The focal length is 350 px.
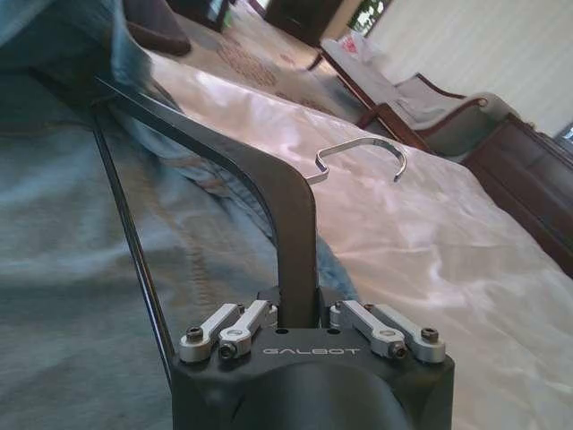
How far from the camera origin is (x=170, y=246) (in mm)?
343

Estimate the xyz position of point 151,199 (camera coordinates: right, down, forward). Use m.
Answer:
(-0.148, -0.020, 0.397)

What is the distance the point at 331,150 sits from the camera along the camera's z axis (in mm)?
767

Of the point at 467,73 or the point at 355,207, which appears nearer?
the point at 355,207

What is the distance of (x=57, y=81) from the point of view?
43.2 cm

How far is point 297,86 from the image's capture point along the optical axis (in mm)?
3232

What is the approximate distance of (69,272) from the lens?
28.1cm

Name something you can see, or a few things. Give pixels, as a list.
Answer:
- clothes hanger [291,225]
- wire hook [364,141]

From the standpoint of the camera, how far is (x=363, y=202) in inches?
25.88

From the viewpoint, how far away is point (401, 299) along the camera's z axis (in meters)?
0.518

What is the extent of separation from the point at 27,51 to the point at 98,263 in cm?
26.0

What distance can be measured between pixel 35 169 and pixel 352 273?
402 millimetres

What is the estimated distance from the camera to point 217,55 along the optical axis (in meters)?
2.672

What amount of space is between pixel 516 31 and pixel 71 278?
152.58 inches

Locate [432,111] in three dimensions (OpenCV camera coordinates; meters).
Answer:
(1.235, -0.861, 2.855)

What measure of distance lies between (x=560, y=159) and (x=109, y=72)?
2.883 metres

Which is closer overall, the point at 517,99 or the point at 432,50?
the point at 517,99

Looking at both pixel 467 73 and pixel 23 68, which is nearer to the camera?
pixel 23 68
